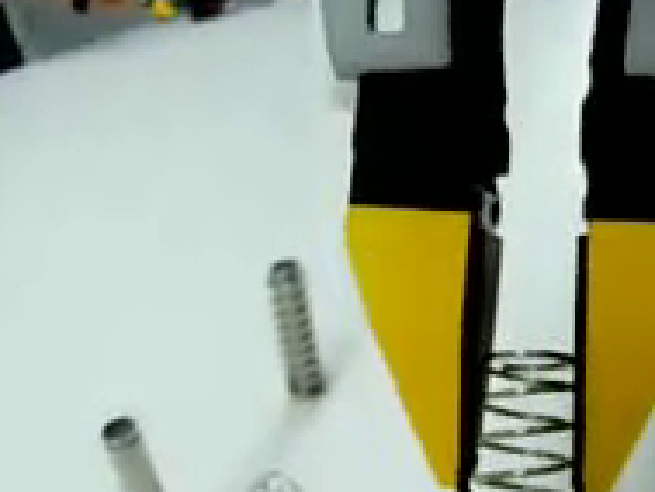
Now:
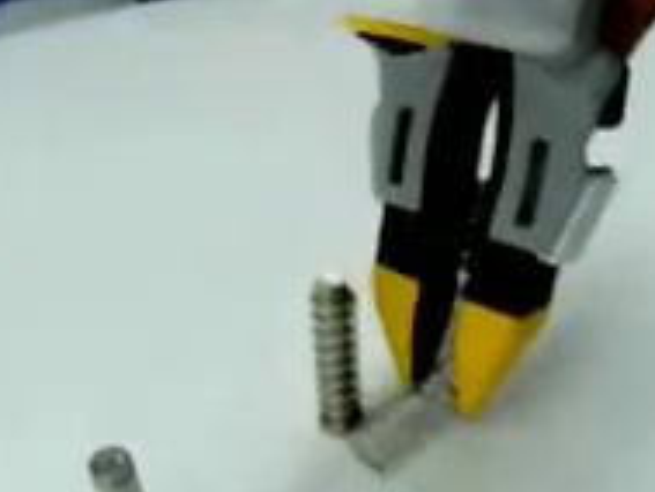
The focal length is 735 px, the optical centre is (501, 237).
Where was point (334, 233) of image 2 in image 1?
[153, 333]
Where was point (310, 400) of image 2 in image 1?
out of view
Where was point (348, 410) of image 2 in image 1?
out of view
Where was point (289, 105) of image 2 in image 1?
[100, 186]
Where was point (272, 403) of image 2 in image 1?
out of view
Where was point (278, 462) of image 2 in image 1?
out of view
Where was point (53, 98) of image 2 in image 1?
out of view
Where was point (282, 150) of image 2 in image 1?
[94, 241]
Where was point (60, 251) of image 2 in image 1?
out of view
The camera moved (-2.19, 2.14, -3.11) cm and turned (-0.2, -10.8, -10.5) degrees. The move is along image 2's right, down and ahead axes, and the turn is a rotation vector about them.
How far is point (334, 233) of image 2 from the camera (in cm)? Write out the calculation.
In image 1: (153, 333)
Lens distortion: too large to triangulate
Depth by eye ≈ 38.6 cm
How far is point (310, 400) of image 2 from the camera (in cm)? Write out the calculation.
In image 1: out of view, so can't triangulate
Depth by eye ≈ 26.1 cm
